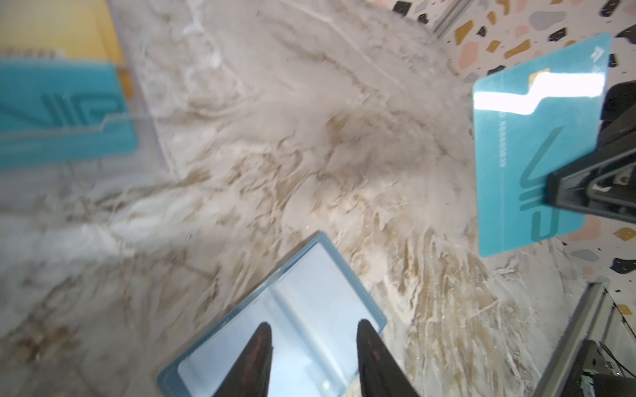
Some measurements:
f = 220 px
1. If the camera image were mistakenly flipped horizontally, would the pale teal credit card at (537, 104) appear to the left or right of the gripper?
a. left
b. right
a
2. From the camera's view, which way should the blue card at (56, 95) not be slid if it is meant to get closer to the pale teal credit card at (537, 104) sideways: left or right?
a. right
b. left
b
